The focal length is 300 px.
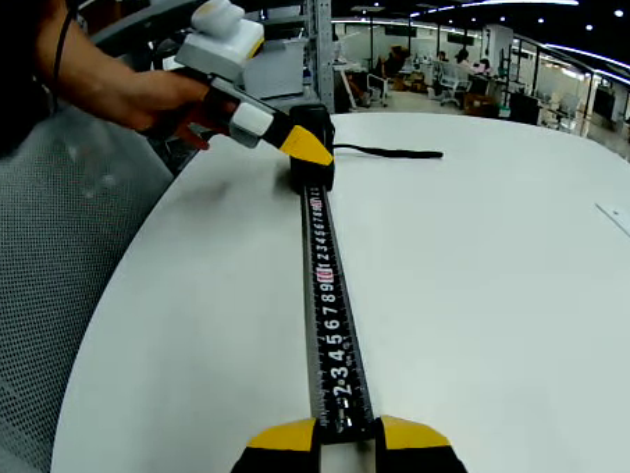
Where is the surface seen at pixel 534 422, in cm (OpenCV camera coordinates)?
(10.5, 8.7, 9.0)

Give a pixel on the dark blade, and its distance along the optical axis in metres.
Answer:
(334, 319), 0.154 metres

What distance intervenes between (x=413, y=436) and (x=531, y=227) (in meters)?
0.238

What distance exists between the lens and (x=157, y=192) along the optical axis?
0.390 meters

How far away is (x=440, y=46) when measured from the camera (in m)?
4.731

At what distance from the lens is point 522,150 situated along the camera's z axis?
407mm

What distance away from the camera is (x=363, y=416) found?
0.104 meters

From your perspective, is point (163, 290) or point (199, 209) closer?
point (163, 290)

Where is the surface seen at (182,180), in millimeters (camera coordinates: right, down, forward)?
(-194, -87, 397)

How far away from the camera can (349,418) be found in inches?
4.12

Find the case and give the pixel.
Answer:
(315, 163)

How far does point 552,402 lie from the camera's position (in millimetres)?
95

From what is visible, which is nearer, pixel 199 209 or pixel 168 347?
pixel 168 347

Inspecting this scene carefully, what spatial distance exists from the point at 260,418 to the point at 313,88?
1346 millimetres

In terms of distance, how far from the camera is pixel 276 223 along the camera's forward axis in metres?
0.258

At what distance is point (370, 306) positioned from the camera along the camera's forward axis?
0.168 m

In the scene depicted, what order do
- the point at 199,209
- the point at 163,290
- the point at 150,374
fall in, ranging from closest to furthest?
the point at 150,374 → the point at 163,290 → the point at 199,209

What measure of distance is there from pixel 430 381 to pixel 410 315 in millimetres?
44

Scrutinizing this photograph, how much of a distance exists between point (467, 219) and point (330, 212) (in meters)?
0.122
